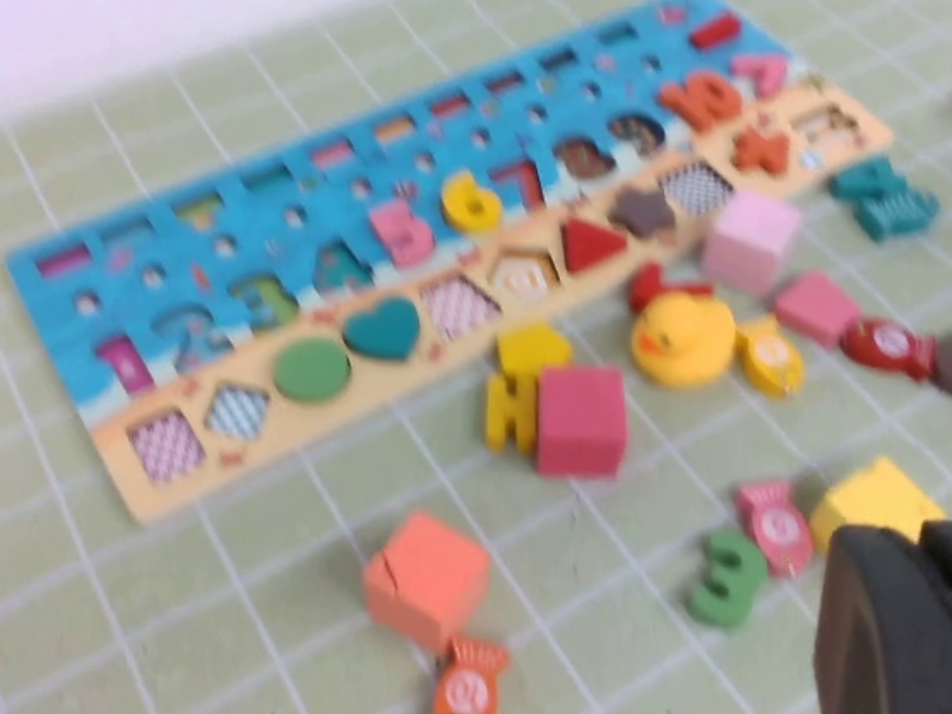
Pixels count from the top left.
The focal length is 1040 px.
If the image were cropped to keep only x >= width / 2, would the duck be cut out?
no
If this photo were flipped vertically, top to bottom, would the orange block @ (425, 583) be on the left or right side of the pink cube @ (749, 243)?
left
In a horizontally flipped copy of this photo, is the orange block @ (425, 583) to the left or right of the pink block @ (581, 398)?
right
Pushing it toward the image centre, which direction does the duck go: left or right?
left
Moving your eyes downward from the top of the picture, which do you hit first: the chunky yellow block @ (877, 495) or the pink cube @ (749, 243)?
the pink cube
